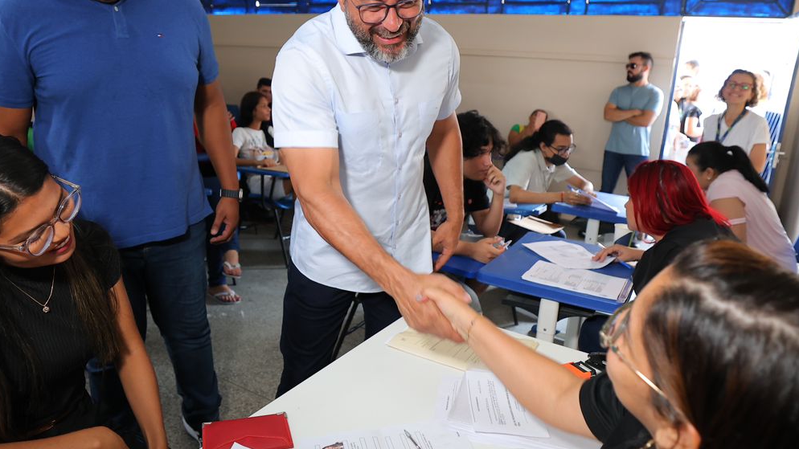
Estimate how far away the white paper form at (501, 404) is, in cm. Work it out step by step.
Edges: (471, 426), (544, 427)
Real span ≈ 15.5 cm
Span in the image = √((544 - 471)² + (427 - 426)²) = 73 px
Focal length ≈ 560 px
Depth = focal length × real span / span in the image = 560 × 15.5 / 73 = 118.9 cm
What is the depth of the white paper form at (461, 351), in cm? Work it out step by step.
Edges: (392, 338), (536, 348)
Real span ≈ 36.7 cm
Span in the image = √((536 - 392)² + (348 - 338)²) = 144 px
Depth = focal length × real span / span in the image = 560 × 36.7 / 144 = 142.7 cm
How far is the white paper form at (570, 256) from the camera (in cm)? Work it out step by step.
Edges: (524, 246), (608, 264)
Real span ≈ 35.9 cm
Span in the image = √((608 - 524)² + (264 - 246)²) = 86 px
Depth = focal length × real span / span in the image = 560 × 35.9 / 86 = 233.8 cm
